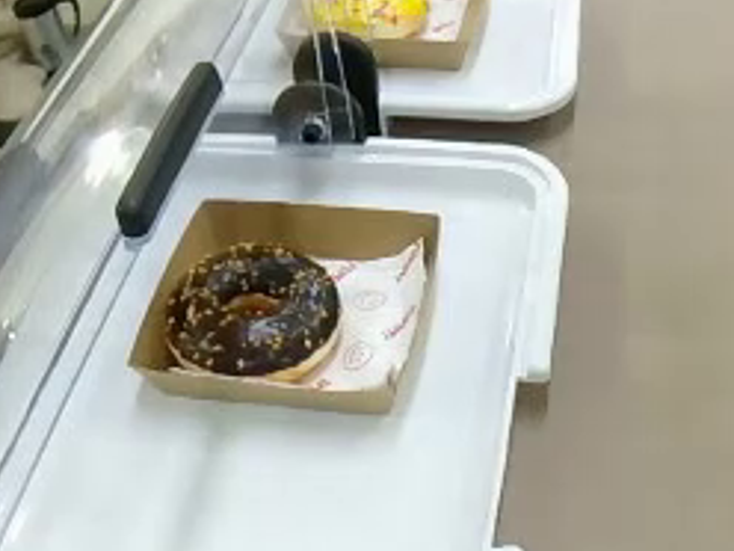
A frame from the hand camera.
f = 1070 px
I'd like the distance from the camera to the chocolate donut at x=250, y=312. [centimetres] Leave out the unit.
56
Not the length, the width: how wide is the chocolate donut at x=250, y=312? [centimetres] Leave out the unit.
9
